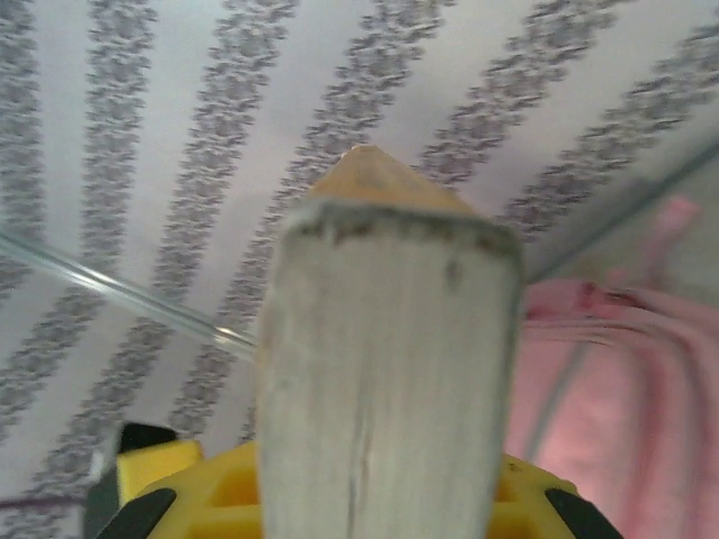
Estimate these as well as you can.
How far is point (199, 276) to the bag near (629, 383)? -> approx 70.7 cm
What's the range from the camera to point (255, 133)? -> That's 56.7 cm.
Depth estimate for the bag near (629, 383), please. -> 28.4 cm.
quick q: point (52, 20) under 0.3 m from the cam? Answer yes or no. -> No
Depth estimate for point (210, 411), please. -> Roughly 82.9 cm.
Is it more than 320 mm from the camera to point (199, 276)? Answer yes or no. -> Yes
